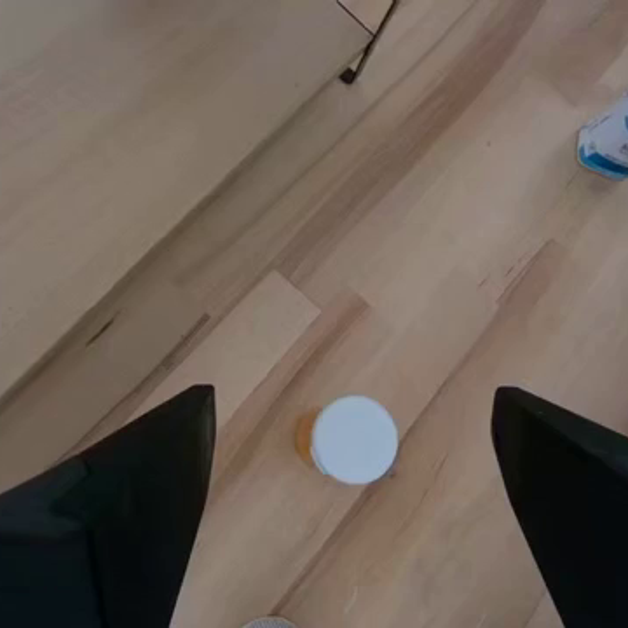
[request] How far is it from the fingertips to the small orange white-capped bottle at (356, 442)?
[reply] 18.6 centimetres.
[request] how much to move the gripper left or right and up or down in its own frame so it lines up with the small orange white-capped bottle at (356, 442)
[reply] Right: 1.2 centimetres, down: 10.3 centimetres.
